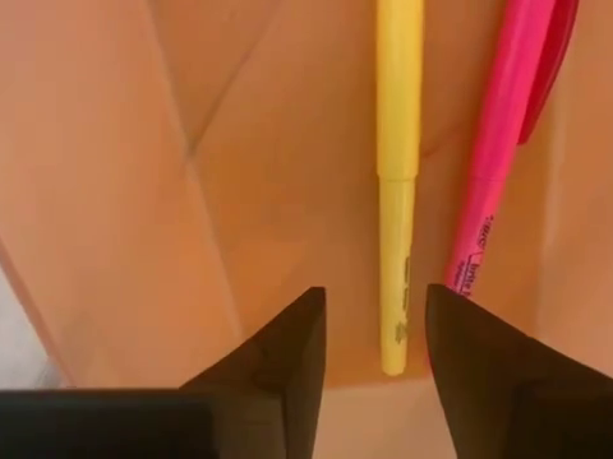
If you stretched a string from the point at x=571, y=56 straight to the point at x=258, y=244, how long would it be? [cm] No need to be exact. Roughly 11 cm
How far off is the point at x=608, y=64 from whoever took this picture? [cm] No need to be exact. Roughly 11 cm
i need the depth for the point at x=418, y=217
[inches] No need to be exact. Roughly 5 in
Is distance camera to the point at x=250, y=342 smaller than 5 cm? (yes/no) No
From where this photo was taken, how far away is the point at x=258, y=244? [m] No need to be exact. Roughly 0.14 m
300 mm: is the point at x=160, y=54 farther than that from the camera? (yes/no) No
